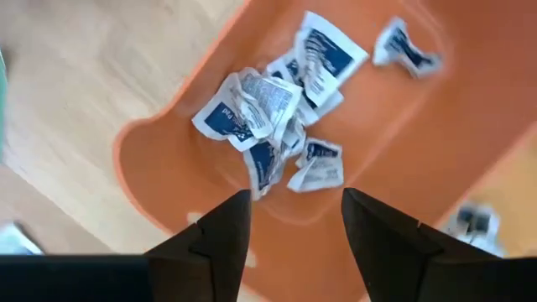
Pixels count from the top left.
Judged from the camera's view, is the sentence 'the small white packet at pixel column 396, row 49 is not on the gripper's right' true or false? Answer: False
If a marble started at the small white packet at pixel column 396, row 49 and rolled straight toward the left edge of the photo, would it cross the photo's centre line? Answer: Yes
